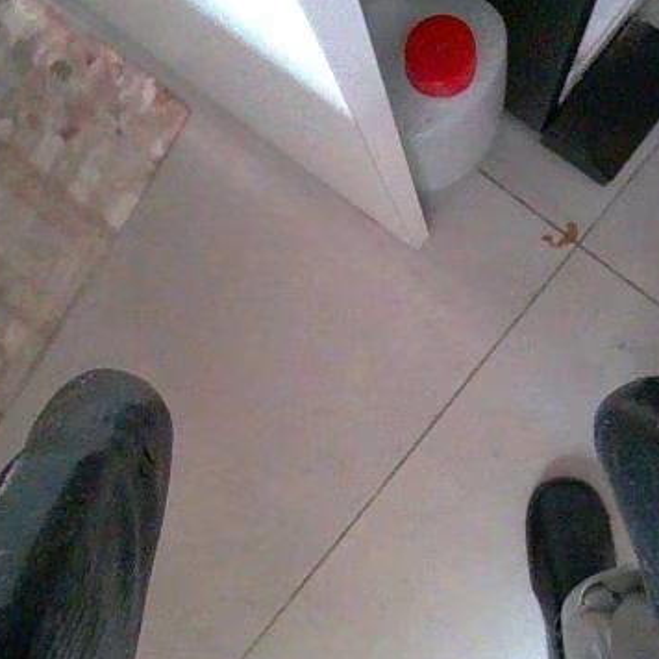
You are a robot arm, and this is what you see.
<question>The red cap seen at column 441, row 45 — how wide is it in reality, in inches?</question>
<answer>1.6</answer>
